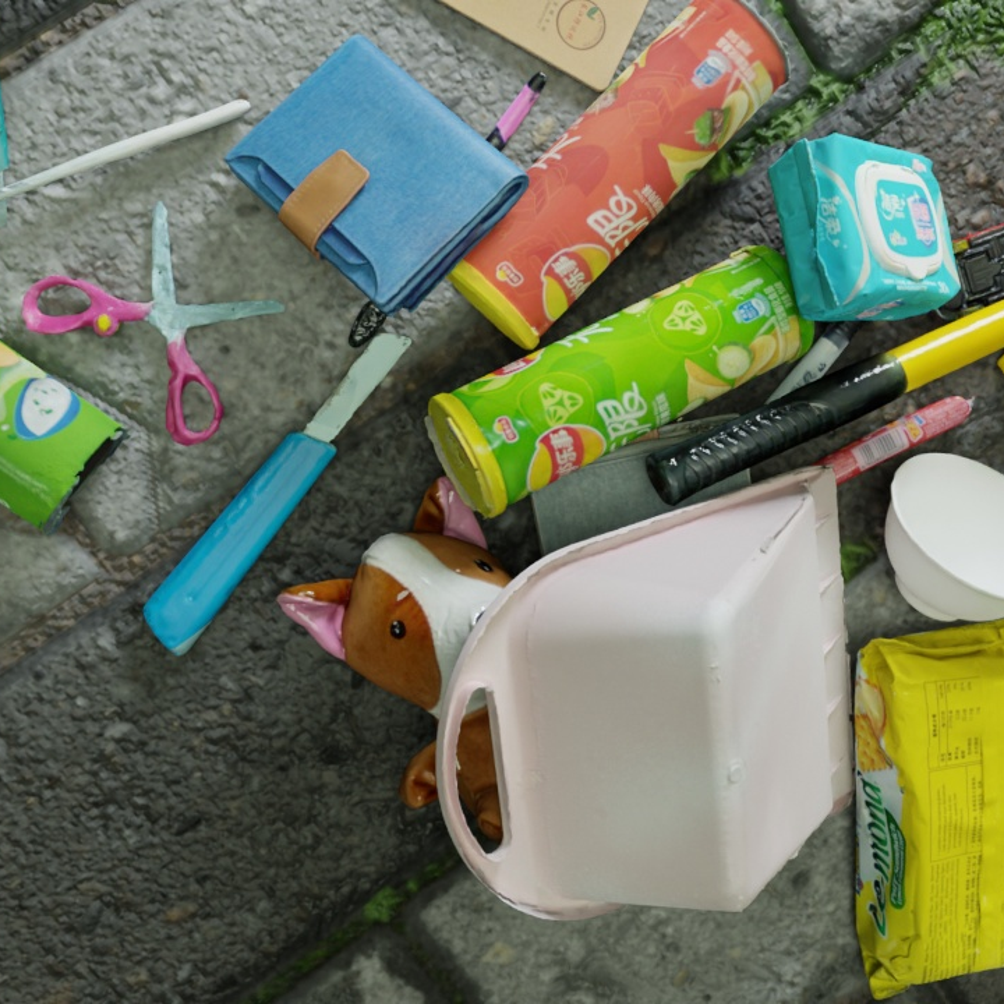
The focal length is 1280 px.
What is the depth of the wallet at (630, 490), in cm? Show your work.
Edges: (539, 541), (748, 472)
Real span across the line of sight ≈ 13.0 cm
Span in pixels = √((748 − 539)² + (541 − 472)²) = 220 px
Distance from the camera = focal length × real span / span in pixels = 1280 × 13.0 / 220 = 75.6 cm
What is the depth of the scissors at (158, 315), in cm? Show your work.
Edges: (29, 288), (216, 430)
Real span across the line of sight ≈ 12.7 cm
Span in pixels = √((216 − 29)² + (430 − 288)²) = 235 px
Distance from the camera = focal length × real span / span in pixels = 1280 × 12.7 / 235 = 69.2 cm
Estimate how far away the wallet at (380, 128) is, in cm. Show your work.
Edges: (292, 91), (468, 252)
Real span across the line of sight ≈ 12.5 cm
Span in pixels = √((468 − 292)² + (252 − 91)²) = 239 px
Distance from the camera = focal length × real span / span in pixels = 1280 × 12.5 / 239 = 66.9 cm
